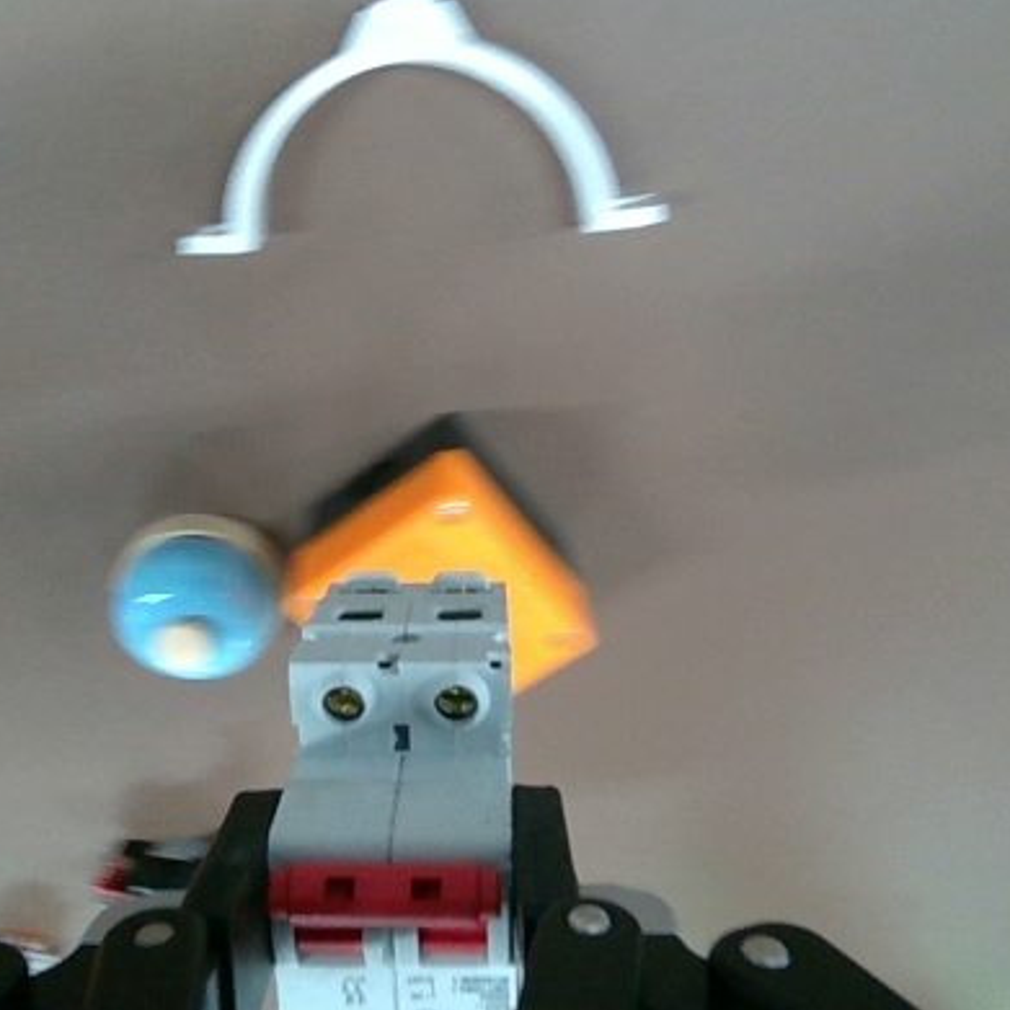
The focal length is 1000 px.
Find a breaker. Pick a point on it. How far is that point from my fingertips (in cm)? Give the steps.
Where the fingertips would meet: at (395, 840), depth ≈ 16.4 cm
Breaker: at (393, 936), depth ≈ 13.9 cm
Forward = object depth - fingertip depth = 13.9 - 16.4 = -2.5 cm
Right of the fingertips ≈ 0.1 cm
Down from the fingertips ≈ 0.4 cm
Straight-line distance = √(forward² + right² + down²) = √((-2.5)² + 0.1² + 0.4²) = 2.5 cm
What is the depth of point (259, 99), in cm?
31.6
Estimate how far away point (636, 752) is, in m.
0.45
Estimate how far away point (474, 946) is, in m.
0.14
